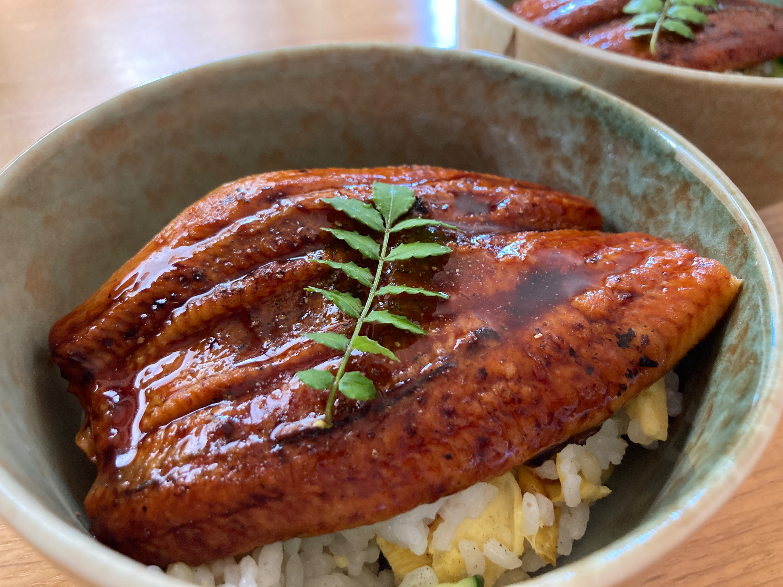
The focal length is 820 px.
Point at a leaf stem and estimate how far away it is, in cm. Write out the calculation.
Location: (356, 330)
Opposite edges: (326, 426), (390, 227)
Apparent size = √((390 - 326)² + (426 - 227)²) = 209 px
Actual size ≈ 3.4 cm
Depth = focal length × actual size / apparent size = 820 × 3.4 / 209 = 13.3 cm
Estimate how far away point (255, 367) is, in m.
0.144
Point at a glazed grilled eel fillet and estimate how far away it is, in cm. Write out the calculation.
Location: (431, 411)
Opposite edges: (88, 420), (736, 279)
Apparent size = √((736 - 88)² + (420 - 279)²) = 663 px
Actual size ≈ 11.8 cm
Depth = focal length × actual size / apparent size = 820 × 11.8 / 663 = 14.6 cm
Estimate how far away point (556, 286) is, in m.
0.153
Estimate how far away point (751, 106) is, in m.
0.187
